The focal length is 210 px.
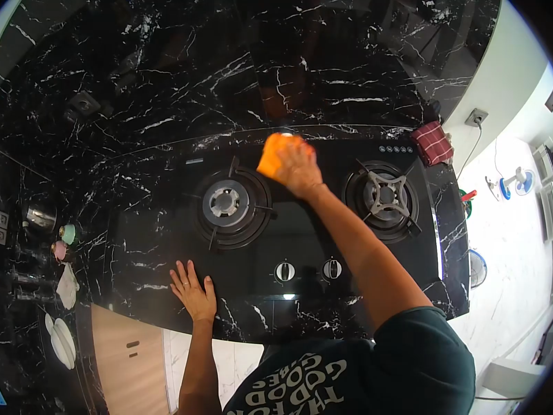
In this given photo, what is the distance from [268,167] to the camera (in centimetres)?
53.7

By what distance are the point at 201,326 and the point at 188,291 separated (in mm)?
94

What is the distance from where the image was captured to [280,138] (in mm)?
577

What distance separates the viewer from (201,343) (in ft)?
1.20

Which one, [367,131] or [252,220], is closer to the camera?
[252,220]

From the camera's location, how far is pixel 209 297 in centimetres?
46.4

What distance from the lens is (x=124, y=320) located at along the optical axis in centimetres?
80.3

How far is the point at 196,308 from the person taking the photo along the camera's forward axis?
1.455 ft

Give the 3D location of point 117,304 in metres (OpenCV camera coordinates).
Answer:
(-0.517, 0.324, 0.499)

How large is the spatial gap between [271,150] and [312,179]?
0.15m

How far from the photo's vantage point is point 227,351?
1.18 metres

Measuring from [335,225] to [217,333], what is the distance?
1.289 feet

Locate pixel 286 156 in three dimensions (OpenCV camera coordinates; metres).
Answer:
(0.028, -0.132, 0.547)

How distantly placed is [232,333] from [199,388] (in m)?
0.19

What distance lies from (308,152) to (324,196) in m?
0.17

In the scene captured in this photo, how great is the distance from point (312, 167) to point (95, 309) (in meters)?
1.08

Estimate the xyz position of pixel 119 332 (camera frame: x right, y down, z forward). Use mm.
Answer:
(-815, 671, 749)

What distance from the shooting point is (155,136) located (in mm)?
658

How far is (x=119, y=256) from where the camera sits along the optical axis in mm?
550

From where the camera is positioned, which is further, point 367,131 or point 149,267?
point 367,131
